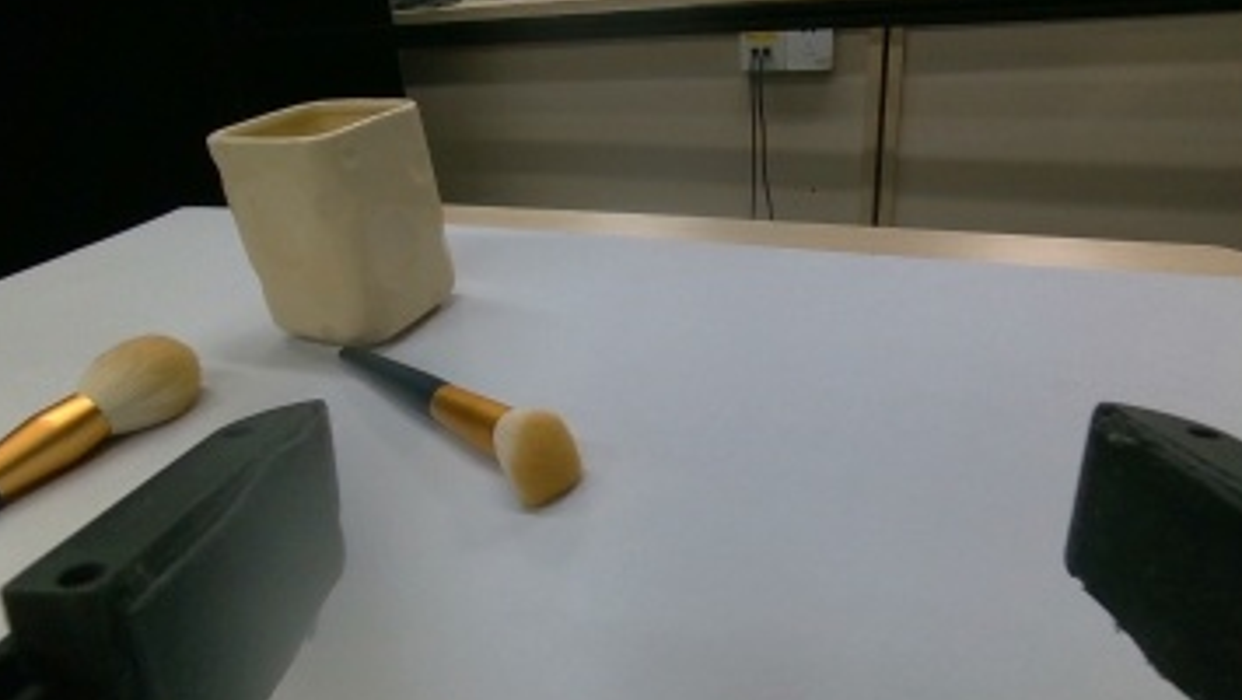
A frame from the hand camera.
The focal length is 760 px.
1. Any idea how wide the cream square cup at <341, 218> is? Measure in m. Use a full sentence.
To grasp the cream square cup at <341, 218>, the gripper must open about 0.098 m.
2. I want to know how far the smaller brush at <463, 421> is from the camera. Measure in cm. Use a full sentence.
The camera sees the smaller brush at <463, 421> at a depth of 29.9 cm.
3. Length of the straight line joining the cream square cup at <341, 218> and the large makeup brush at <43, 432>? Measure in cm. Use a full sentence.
Going straight from the cream square cup at <341, 218> to the large makeup brush at <43, 432> covers 14.9 cm.
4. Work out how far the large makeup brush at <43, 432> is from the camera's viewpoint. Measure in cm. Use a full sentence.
The camera is separated from the large makeup brush at <43, 432> by 31.0 cm.
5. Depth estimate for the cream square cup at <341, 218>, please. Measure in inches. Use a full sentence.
The distance between the lens and the cream square cup at <341, 218> is 13.8 in.
